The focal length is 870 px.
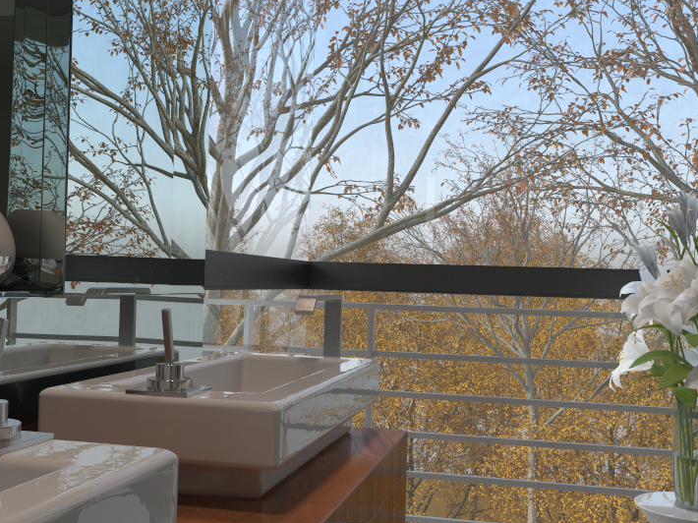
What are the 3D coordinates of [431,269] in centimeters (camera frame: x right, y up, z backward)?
(26, -3, -282)

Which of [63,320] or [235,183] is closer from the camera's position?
[63,320]

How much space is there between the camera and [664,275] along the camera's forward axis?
222 cm

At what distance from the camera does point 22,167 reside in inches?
53.0

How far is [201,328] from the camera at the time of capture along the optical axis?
1.92m

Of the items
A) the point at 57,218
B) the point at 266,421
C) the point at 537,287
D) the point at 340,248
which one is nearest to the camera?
the point at 266,421

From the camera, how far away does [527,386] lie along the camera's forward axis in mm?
35631

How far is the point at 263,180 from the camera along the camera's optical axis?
4.33 m

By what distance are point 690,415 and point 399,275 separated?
101 centimetres

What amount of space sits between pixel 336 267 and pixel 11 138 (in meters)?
1.62

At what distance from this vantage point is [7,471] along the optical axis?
74cm

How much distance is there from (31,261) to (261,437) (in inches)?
19.4

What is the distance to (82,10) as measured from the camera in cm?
136

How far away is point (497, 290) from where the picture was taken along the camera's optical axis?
109 inches

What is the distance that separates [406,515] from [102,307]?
5.82 metres

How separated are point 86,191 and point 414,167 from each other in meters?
14.2

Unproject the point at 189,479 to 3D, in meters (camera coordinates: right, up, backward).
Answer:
(-0.23, -0.31, -1.22)

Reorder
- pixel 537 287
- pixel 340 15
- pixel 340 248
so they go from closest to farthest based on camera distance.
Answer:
pixel 537 287
pixel 340 15
pixel 340 248

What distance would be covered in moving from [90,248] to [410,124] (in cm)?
1840

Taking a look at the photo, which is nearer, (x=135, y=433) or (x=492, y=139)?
(x=135, y=433)

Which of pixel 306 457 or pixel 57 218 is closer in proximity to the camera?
pixel 57 218

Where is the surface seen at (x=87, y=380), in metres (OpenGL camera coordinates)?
(-0.39, -0.18, -1.30)

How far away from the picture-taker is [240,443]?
3.70ft
